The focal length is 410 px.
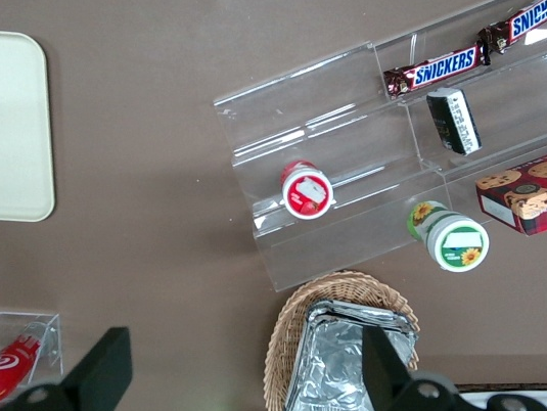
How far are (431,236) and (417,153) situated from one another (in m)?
0.22

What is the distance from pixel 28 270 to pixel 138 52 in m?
0.36

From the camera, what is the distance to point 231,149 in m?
0.57

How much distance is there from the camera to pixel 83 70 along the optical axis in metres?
0.54

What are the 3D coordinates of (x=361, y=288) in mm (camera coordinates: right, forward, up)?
(132, 613, -125)

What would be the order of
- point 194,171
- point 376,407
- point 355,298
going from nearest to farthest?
point 376,407, point 194,171, point 355,298

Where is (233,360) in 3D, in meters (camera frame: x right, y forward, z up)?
(-0.064, 0.660, -0.248)

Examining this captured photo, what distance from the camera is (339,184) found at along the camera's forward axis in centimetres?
57.8

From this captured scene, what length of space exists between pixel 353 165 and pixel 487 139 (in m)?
0.19

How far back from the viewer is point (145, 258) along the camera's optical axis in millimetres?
612

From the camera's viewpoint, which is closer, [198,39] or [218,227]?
[198,39]

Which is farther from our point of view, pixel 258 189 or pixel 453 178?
pixel 258 189

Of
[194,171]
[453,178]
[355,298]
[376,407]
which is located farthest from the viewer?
[355,298]

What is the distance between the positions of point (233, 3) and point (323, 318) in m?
0.43

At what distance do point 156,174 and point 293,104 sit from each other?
217mm

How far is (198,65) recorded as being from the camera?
53.5 centimetres

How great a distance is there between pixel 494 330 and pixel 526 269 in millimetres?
111

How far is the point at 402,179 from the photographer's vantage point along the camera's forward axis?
0.57 meters

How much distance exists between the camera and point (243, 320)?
0.64 meters

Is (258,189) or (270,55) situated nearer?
(270,55)

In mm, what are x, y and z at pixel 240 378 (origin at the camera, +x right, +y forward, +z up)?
(-53, 669, -280)

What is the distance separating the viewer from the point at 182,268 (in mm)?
617

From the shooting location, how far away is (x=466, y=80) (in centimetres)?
53.3
